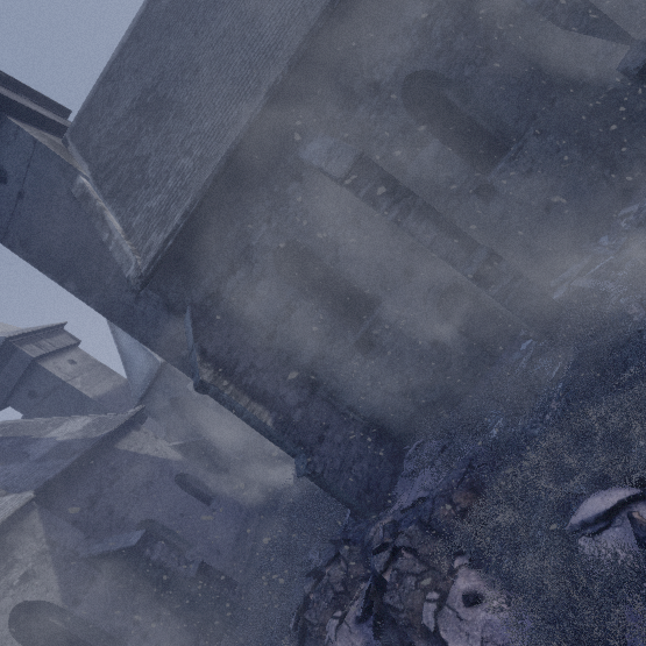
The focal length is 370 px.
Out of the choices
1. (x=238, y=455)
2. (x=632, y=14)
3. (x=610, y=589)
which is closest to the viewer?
(x=610, y=589)

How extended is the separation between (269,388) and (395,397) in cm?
286

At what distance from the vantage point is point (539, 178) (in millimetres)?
7528

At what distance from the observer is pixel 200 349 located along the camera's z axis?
7791 millimetres

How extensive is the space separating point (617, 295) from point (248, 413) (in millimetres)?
7016

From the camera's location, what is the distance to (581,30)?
604cm

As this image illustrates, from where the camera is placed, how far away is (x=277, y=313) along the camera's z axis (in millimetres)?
8332

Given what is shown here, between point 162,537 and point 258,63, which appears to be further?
point 162,537

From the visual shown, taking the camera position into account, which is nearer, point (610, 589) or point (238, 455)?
point (610, 589)

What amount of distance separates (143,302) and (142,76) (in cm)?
616

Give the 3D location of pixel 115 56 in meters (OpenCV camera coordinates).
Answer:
(-6.21, -8.03, 11.28)

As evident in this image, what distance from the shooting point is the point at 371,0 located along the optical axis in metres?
7.09

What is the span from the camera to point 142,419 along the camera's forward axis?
66.5ft

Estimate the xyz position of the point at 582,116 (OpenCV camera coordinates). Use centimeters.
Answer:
(535, -424, 726)

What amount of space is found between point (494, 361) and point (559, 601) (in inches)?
201

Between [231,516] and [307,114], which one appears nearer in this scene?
[307,114]

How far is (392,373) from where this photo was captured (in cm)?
845

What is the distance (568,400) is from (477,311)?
3.08 meters

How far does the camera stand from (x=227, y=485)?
17.6 meters

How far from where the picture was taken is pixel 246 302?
328 inches

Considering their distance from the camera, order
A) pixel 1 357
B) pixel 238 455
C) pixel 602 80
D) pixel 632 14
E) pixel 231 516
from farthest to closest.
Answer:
pixel 1 357 > pixel 238 455 > pixel 231 516 > pixel 632 14 > pixel 602 80

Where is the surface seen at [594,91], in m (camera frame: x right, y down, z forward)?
(5.19, -4.43, 6.72)

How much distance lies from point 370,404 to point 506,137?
261 inches
